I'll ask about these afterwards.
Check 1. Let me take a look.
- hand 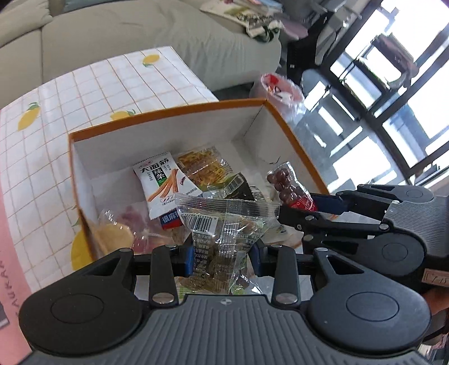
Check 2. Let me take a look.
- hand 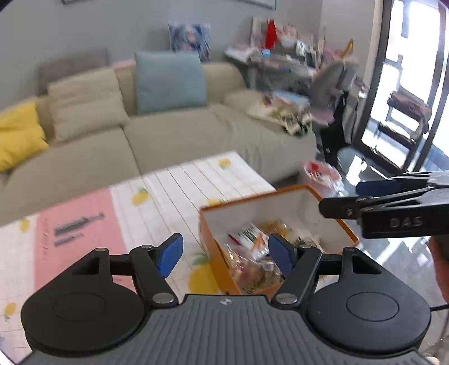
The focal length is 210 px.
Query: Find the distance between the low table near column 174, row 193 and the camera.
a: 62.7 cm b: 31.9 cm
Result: a
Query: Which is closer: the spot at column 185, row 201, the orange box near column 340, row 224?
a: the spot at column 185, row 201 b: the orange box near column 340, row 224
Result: b
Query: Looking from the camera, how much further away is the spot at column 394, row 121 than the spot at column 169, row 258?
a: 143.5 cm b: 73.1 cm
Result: a
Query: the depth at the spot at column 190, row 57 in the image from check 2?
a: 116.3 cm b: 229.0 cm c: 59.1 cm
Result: a
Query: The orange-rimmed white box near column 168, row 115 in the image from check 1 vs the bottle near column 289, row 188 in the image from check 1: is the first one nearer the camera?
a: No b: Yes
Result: a
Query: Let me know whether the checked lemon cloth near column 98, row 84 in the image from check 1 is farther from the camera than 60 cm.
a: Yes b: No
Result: b
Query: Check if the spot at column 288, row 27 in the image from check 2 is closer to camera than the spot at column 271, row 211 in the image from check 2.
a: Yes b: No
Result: b
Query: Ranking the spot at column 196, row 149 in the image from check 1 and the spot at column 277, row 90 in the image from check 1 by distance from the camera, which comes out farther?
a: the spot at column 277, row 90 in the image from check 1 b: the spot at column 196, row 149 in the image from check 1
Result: a
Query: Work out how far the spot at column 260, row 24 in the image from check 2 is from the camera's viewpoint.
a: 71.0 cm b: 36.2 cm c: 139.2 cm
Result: c
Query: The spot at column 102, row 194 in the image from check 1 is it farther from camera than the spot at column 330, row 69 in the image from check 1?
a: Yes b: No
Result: b
